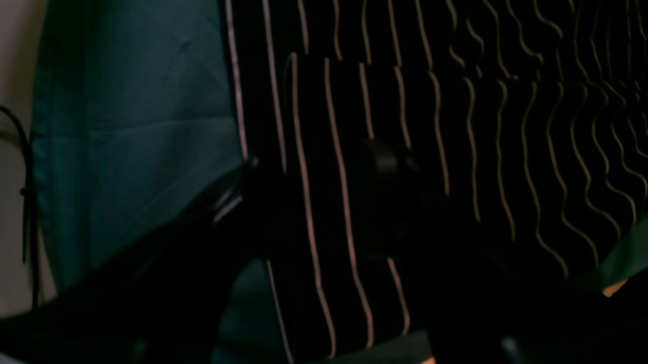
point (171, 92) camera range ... 0.184 m
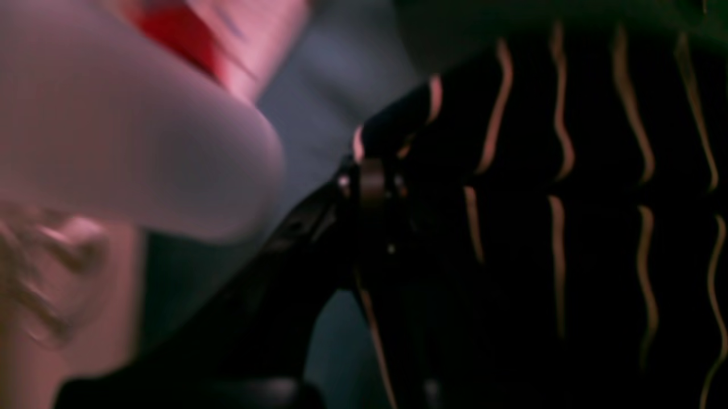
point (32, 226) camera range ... 0.210 m
